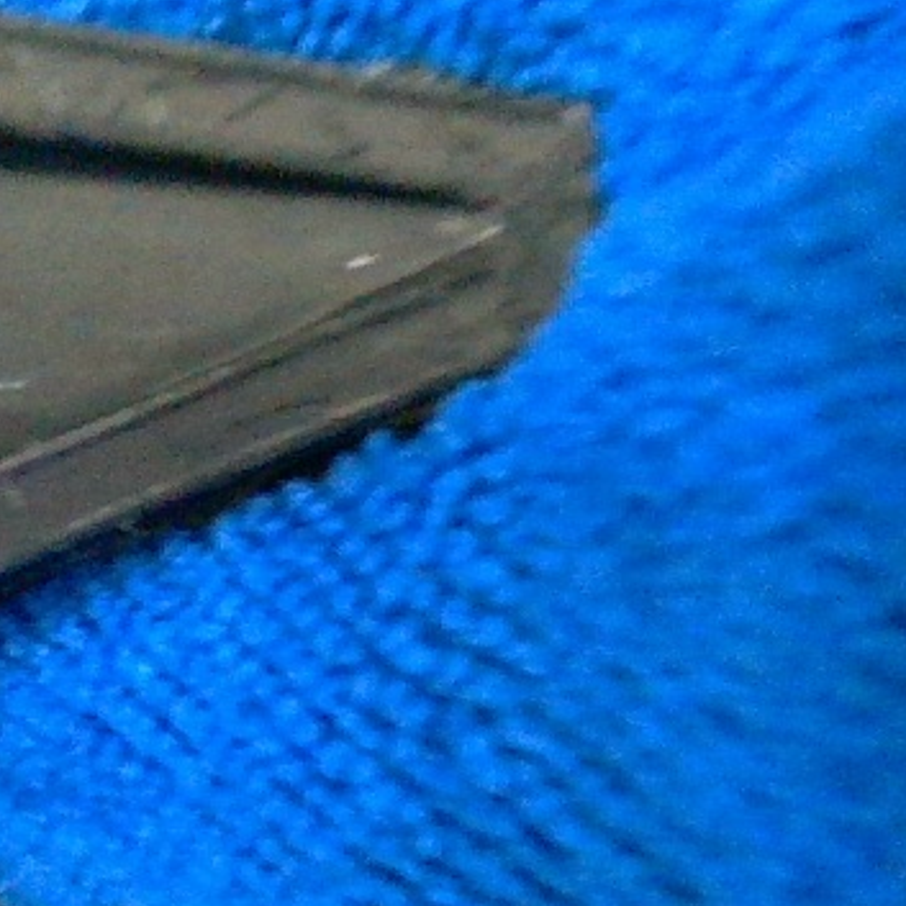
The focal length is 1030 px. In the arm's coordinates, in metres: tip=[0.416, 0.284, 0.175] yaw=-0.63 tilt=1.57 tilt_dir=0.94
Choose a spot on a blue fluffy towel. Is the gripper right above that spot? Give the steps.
Blue fluffy towel: pixel (391, 899)
Spot straight below the gripper: (476, 783)
Offset right in the picture ≈ 0.001 m
Offset up in the picture ≈ -0.034 m
Picture right, in the arm's axes = (cos(yaw), sin(yaw)) = (cos(-0.63), sin(-0.63)) = (0.808, -0.589)
Picture up, in the arm's axes = (-sin(yaw), cos(yaw)) = (0.589, 0.808)
Move = offset right * picture right + offset up * picture up = 0.001 * (0.808, -0.589) + (-0.034) * (0.589, 0.808) = (-0.019, -0.028) m
New position = tip + move = (0.416, 0.284) + (-0.019, -0.028) = (0.397, 0.256) m
Distance to move = sqrt((-0.019)^2 + (-0.028)^2) = 0.034 m
Lined up (within 0.02 m)? 0.034 >= 0.02, so no
